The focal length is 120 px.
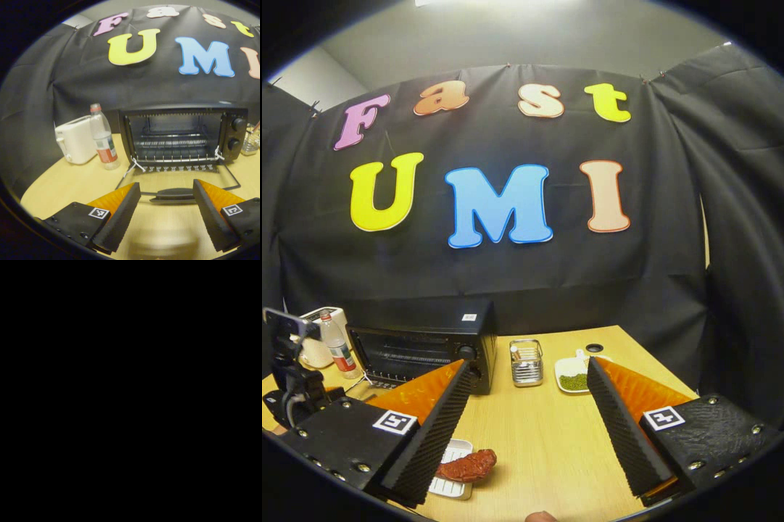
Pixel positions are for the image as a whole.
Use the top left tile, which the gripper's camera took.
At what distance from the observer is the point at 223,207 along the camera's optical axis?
5.0 centimetres

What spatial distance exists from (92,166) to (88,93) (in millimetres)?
518

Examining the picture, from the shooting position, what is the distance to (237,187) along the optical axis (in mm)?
154

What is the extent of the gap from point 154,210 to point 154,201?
0.026 m

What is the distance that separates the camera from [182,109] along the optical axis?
23.6cm

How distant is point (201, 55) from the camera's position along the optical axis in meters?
0.429

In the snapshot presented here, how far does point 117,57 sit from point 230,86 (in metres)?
0.706

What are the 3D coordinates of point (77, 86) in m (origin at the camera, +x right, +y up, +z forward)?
(-0.390, 0.331, 0.702)

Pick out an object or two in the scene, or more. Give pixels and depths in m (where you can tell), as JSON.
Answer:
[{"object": "wire basket", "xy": [250, 144]}, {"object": "door handle", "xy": [174, 194]}, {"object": "bottle", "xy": [104, 139], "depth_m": 0.347}, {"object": "white toaster", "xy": [75, 140], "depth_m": 0.412}, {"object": "electric oven", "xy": [183, 132]}]

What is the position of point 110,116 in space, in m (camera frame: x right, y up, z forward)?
(-0.127, 0.098, 0.720)

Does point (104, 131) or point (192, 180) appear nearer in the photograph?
point (192, 180)

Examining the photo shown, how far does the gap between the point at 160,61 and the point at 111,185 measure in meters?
0.683

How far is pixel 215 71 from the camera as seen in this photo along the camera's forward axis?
17.23 inches

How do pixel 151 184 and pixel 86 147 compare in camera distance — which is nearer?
pixel 151 184

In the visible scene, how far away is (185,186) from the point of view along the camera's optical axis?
243 mm

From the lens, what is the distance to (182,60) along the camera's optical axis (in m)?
0.481

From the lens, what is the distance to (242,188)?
14.8 cm

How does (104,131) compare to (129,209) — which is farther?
(104,131)
